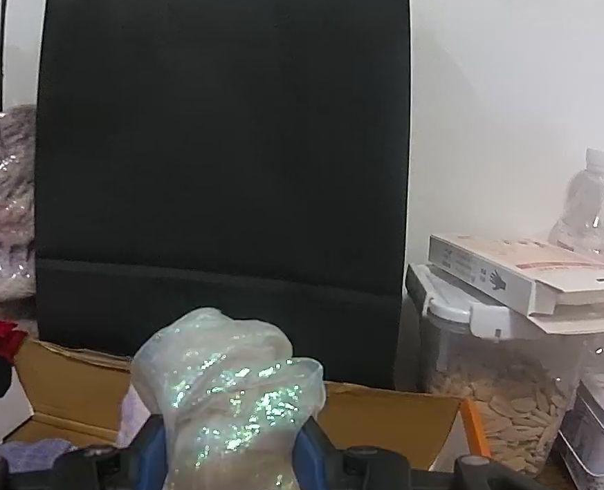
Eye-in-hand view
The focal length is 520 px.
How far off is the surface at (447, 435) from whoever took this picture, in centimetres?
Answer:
28.7 cm
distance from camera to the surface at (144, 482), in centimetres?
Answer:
8.9 cm
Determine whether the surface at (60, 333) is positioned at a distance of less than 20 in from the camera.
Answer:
yep
